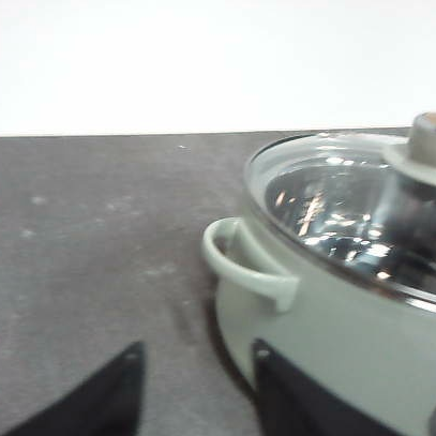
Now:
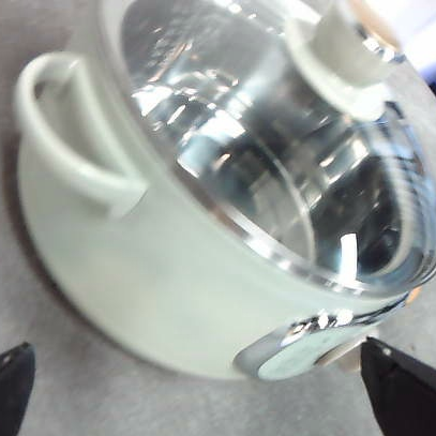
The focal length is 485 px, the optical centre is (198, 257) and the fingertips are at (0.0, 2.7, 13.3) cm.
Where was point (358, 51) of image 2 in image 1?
out of view
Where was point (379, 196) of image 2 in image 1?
out of view
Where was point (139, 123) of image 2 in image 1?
[286, 235]
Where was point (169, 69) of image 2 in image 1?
[312, 222]
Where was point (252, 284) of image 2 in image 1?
[409, 336]
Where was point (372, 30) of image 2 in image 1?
out of view
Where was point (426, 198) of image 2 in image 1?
out of view
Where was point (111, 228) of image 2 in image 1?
[282, 321]
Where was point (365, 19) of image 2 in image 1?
out of view
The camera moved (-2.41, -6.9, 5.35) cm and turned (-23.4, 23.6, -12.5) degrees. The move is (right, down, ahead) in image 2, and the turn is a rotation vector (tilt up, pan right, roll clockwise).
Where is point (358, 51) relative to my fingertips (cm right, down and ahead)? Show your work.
Match in image 1: out of view, so can't triangulate
Estimated depth ≈ 23.0 cm
Right of the camera = (x - centre x) * depth / focal length = (358 - 198) * 23.0 / 485 = 7.6 cm
Down from the camera = (y - centre y) * depth / focal length = (51 - 257) * 23.0 / 485 = -9.8 cm
From the fingertips = (right, down, depth) - fingertips = (7.6, -9.8, 23.0) - (0.0, 2.7, 13.3) = (7.6, -12.5, 9.7) cm
Between the fingers? no
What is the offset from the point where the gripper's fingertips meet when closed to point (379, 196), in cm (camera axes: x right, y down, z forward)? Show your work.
Match in image 1: out of view, so can't triangulate
Estimated depth ≈ 34.3 cm
Right of the camera = (x - centre x) * depth / focal length = (379 - 198) * 34.3 / 485 = 12.8 cm
Down from the camera = (y - centre y) * depth / focal length = (196 - 257) * 34.3 / 485 = -4.3 cm
From the fingertips = (right, down, depth) - fingertips = (12.8, -4.3, 34.3) - (0.0, 2.7, 13.3) = (12.8, -7.0, 21.0) cm
Between the fingers? no
